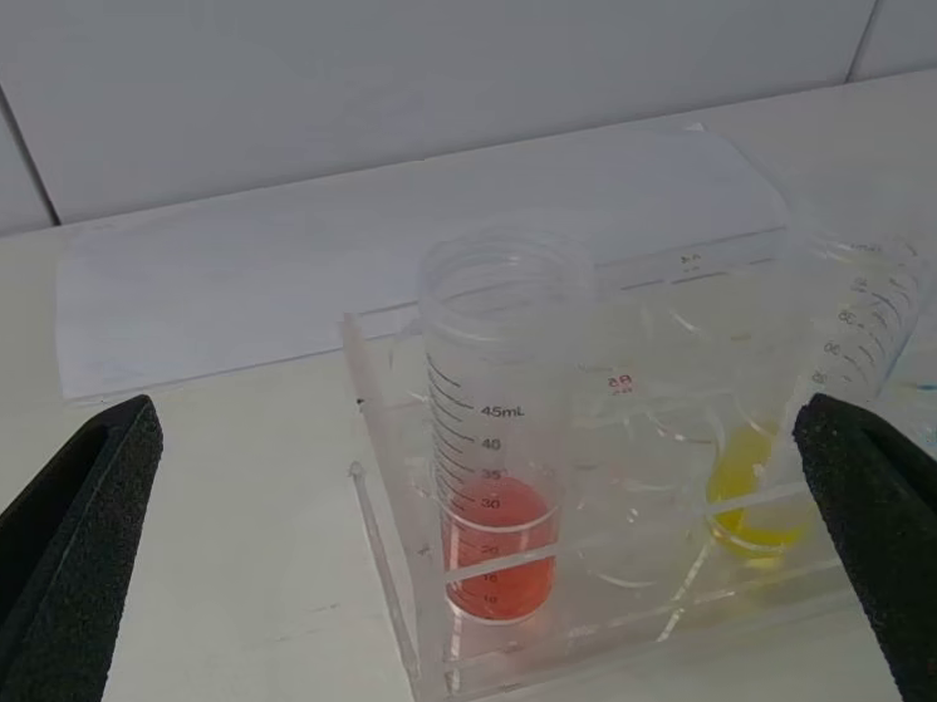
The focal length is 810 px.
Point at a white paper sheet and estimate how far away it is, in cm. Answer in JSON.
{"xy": [209, 286], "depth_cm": 32.6}
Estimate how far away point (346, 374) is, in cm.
29.5
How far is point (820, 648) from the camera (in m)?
0.227
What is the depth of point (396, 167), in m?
0.374
